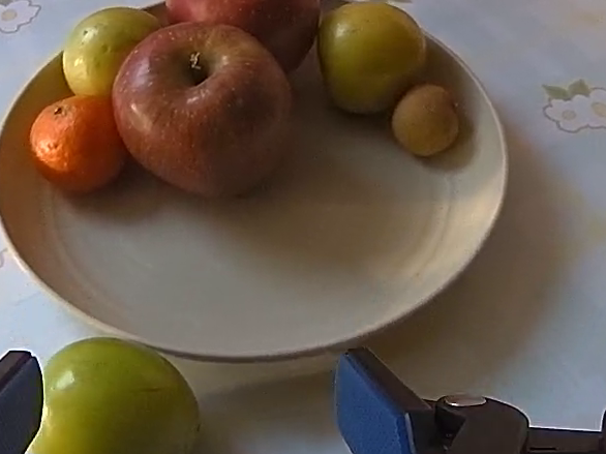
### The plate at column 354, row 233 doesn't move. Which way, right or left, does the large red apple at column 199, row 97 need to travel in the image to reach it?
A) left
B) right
B

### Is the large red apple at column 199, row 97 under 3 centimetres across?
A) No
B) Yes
A

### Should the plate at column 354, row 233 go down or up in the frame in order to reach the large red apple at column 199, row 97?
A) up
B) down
A

